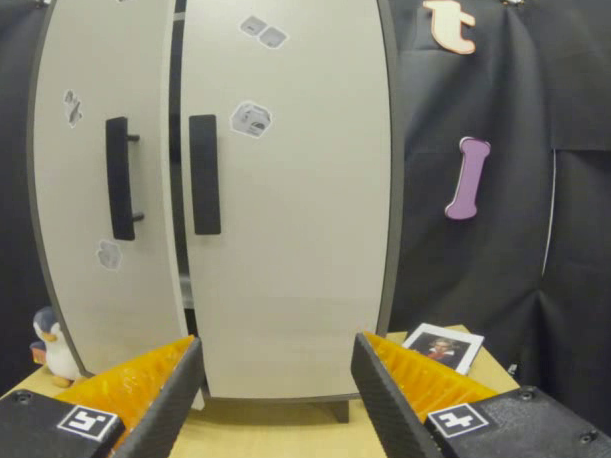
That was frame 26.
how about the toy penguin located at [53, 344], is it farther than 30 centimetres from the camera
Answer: Yes.
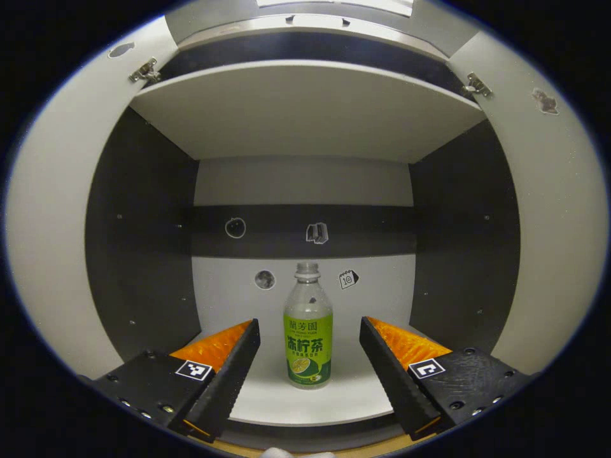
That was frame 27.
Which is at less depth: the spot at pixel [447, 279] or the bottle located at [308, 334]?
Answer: The bottle located at [308, 334].
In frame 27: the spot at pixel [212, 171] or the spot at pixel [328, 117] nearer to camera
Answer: The spot at pixel [328, 117].
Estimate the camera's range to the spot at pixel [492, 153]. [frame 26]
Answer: 89.1 centimetres.
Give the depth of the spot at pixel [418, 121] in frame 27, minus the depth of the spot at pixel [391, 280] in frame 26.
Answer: -18.9 centimetres.
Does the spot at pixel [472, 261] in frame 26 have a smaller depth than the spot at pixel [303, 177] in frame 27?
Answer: No.
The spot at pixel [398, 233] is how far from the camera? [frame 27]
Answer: 38.3 centimetres.
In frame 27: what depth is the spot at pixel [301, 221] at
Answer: 36.7 centimetres.
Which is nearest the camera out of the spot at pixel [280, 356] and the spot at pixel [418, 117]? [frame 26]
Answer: The spot at pixel [280, 356].
